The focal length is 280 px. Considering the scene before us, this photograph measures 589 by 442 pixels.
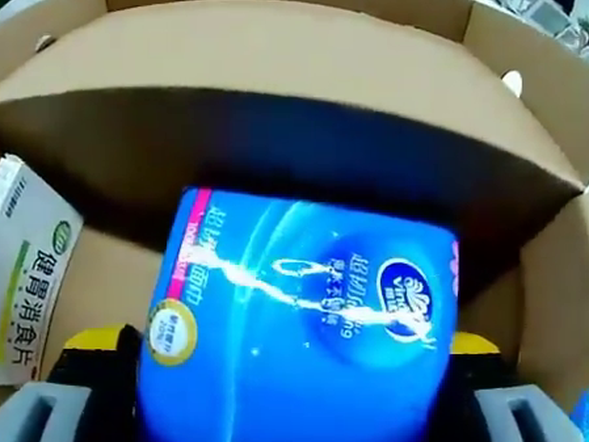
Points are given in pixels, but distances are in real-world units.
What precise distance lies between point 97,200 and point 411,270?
5.66 inches

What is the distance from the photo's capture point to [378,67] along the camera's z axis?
0.245 feet

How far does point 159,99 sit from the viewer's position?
0.199 feet

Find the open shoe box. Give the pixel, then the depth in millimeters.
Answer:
(278, 58), 70 millimeters

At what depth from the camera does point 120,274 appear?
0.406ft

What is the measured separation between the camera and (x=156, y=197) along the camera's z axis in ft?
0.345

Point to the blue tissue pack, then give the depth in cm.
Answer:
[297, 346], 7.0 cm

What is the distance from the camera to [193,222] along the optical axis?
8.1 centimetres

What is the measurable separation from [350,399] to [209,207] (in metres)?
0.072

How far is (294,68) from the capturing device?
2.61 inches

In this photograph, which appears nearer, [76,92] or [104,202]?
[76,92]

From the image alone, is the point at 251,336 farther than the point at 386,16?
No

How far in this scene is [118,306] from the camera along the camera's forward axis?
117 millimetres

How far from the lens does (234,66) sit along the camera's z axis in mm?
65

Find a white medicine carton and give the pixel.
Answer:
(7,273)

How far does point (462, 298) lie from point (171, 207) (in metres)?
0.151

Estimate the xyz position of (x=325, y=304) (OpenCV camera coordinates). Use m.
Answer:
(0.009, 0.023, 0.073)

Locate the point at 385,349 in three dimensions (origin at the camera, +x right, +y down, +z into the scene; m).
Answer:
(0.026, 0.037, 0.070)

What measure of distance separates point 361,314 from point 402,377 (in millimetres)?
25
